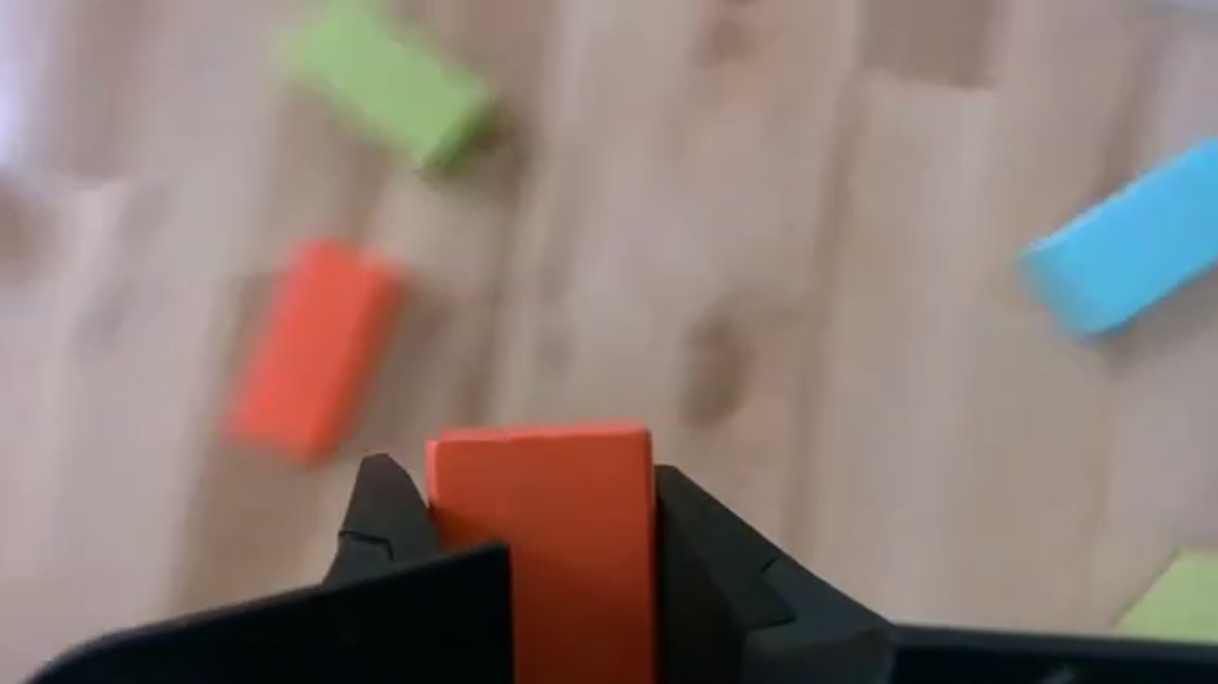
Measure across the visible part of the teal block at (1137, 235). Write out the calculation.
Actual size ≈ 3.0 cm
Edge pixels: (1112, 195), (1172, 290)
Apparent size = √((1172 - 1112)² + (290 - 195)²) = 112 px
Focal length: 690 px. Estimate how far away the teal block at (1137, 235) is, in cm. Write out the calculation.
Distance from the camera = focal length · actual size / apparent size = 690 · 3.0 / 112 = 18.5 cm
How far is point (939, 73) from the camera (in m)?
0.211
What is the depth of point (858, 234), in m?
0.208
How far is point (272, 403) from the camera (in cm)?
19.6
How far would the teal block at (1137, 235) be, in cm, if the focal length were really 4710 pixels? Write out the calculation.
Distance from the camera = focal length · actual size / apparent size = 4710 · 3.0 / 112 = 126.2 cm
